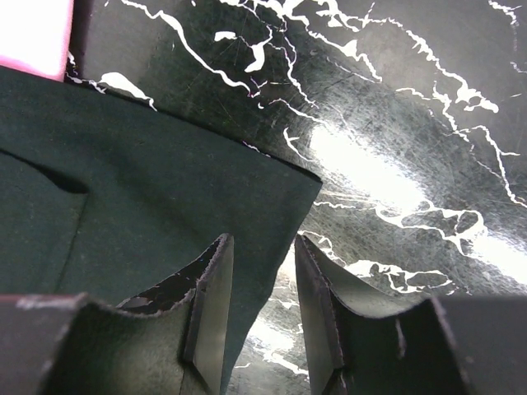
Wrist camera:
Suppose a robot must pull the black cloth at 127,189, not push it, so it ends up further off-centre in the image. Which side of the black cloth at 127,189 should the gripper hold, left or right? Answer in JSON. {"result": "left"}
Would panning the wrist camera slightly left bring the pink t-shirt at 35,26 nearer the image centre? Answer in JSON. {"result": "yes"}
